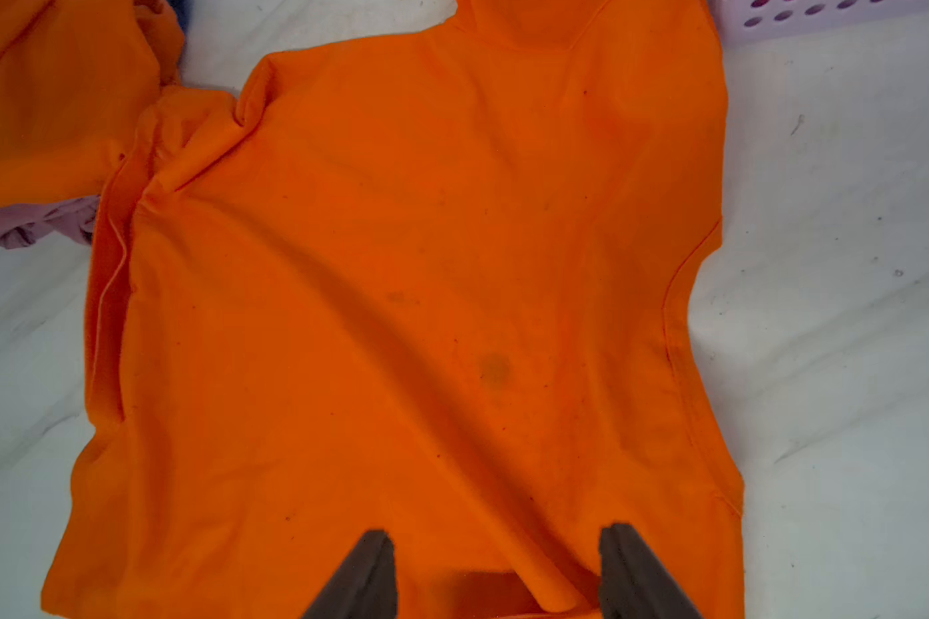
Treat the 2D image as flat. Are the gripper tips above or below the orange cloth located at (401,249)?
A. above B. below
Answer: B
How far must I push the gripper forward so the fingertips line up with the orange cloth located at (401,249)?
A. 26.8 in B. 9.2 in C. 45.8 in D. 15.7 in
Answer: B
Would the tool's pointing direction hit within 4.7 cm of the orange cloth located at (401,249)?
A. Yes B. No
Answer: B
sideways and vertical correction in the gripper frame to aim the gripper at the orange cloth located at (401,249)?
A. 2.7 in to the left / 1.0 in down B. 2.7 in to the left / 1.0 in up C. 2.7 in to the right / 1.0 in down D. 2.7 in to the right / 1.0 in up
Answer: A
